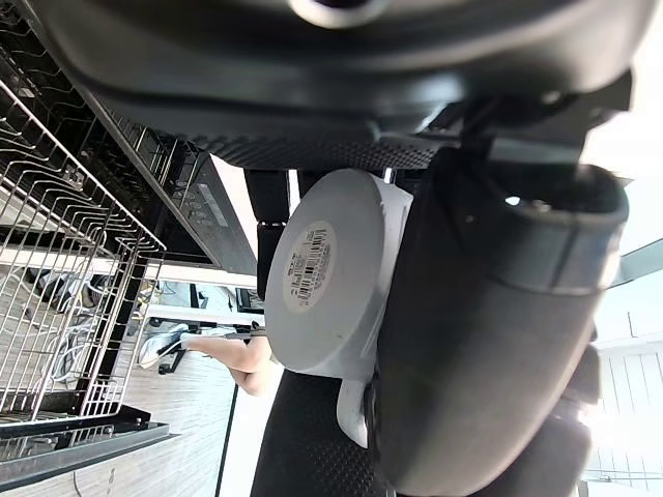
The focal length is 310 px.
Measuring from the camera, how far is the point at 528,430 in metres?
0.06

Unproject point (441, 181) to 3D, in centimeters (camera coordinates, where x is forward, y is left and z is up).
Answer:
(5.1, -1.6, 1.3)

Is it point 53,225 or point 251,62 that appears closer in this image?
point 251,62

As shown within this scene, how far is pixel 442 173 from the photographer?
5.1cm

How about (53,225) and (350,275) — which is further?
(53,225)

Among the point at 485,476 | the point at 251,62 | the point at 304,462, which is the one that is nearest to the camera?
the point at 251,62

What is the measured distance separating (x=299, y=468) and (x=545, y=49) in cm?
10.7

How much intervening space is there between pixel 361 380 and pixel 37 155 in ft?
1.74

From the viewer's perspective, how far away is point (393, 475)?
0.07 metres

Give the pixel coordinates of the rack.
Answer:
[52, 260]

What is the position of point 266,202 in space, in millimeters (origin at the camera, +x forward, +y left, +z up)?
(134, 34, 26)

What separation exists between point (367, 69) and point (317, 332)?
0.191 feet

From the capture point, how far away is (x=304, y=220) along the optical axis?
0.340 feet

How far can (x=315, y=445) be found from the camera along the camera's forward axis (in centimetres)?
9.0

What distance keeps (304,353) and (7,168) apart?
21.21 inches

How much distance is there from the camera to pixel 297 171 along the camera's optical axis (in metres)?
0.11

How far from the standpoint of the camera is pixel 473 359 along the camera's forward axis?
52mm

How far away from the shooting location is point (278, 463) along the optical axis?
9.7cm
